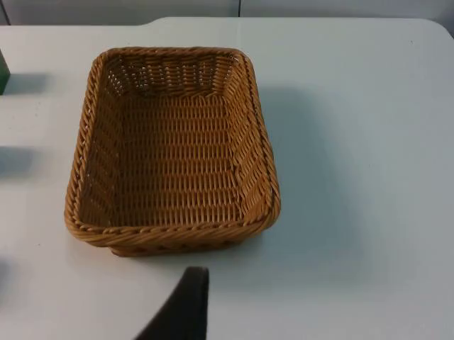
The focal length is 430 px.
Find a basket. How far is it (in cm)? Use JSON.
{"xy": [174, 170], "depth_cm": 50.2}
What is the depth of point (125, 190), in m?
0.479
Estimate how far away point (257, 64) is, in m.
0.660
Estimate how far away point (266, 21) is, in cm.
74.3
